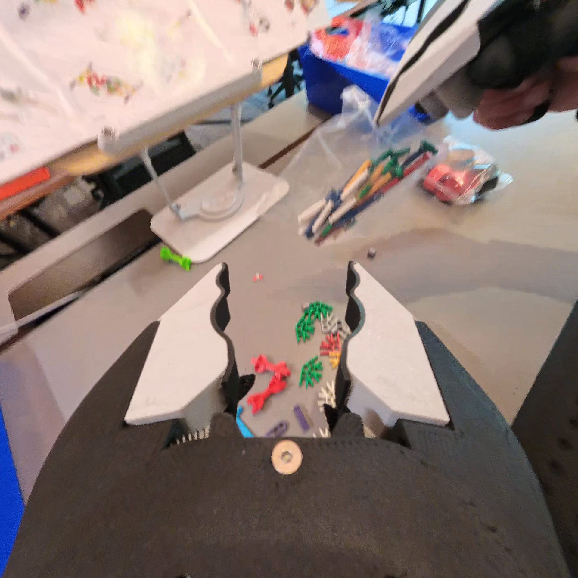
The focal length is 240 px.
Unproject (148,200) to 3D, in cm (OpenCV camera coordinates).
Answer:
(-28.0, -17.8, 48.4)

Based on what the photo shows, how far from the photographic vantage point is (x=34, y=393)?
11.88 inches

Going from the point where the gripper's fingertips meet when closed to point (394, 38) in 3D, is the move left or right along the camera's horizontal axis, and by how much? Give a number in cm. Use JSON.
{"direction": "right", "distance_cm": 21.1}

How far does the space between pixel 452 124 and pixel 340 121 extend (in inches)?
18.35

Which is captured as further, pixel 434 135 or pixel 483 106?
pixel 434 135

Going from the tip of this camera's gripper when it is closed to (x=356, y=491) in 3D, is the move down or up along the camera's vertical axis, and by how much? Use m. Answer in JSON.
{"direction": "down", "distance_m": 0.053}

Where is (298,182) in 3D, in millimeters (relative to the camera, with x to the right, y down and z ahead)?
(18, -198, 450)

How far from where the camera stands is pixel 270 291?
0.34m

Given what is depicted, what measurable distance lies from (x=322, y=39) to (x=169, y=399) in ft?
2.40

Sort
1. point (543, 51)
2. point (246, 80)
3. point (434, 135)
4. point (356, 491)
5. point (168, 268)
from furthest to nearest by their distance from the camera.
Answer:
1. point (434, 135)
2. point (168, 268)
3. point (246, 80)
4. point (543, 51)
5. point (356, 491)

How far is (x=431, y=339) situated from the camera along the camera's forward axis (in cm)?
8.2

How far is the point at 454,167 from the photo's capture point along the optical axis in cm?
36.1

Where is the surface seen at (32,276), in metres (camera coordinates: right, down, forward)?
(-0.436, -0.021, 0.412)

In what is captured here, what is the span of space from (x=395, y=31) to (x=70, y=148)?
61.2cm

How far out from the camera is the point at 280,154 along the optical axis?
0.51m

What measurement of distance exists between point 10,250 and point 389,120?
3021 millimetres

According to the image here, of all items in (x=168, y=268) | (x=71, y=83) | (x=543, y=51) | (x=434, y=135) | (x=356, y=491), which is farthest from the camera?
(x=434, y=135)

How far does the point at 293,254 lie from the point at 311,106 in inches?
18.40

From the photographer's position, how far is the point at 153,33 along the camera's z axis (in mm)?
267

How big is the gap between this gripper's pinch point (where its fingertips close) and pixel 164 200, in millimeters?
434

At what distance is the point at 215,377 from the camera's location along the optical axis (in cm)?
6.9

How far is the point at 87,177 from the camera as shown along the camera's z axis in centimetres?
124.2

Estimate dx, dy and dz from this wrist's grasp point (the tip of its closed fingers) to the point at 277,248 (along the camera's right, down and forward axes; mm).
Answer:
(-18, -48, 223)

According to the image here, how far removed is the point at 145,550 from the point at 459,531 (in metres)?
0.05

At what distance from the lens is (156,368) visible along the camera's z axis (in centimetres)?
7.2

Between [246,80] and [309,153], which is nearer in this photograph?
[309,153]

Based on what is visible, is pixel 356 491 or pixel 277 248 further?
pixel 277 248
